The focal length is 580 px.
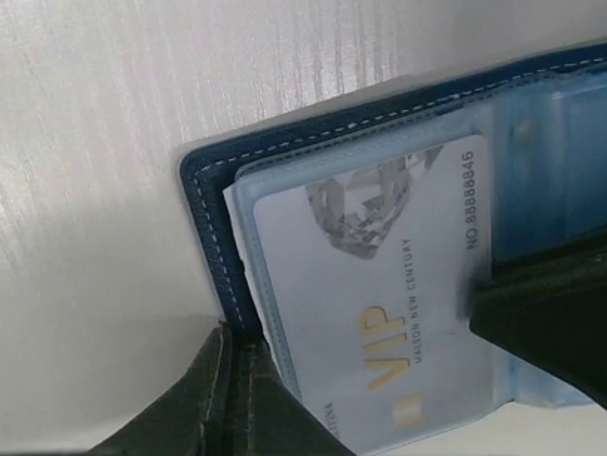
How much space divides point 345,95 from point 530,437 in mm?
136

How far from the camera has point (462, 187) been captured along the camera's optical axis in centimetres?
13.6

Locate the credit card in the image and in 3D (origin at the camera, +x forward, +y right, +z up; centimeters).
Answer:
[386, 287], at (14.2, 2.0, -1.5)

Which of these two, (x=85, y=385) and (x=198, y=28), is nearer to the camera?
(x=198, y=28)

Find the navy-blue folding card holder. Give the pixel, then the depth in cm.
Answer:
[207, 213], 12.9 cm

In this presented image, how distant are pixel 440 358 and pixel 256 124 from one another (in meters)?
0.080

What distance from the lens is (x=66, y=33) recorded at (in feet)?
0.364

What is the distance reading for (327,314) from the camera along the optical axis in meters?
0.141

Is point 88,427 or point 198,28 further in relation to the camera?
point 88,427

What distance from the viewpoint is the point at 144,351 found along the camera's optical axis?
0.142m

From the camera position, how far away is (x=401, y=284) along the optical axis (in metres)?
0.143

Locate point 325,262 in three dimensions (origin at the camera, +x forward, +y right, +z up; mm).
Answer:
(135, 5, -8)

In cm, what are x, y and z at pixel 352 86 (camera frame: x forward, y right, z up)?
(13.0, 1.0, 3.0)

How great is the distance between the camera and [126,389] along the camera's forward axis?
0.475 ft

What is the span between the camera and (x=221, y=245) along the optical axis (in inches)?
5.22

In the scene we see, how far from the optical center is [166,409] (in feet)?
0.306

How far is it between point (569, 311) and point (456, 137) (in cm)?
4.5

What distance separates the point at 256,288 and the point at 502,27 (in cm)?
8.0
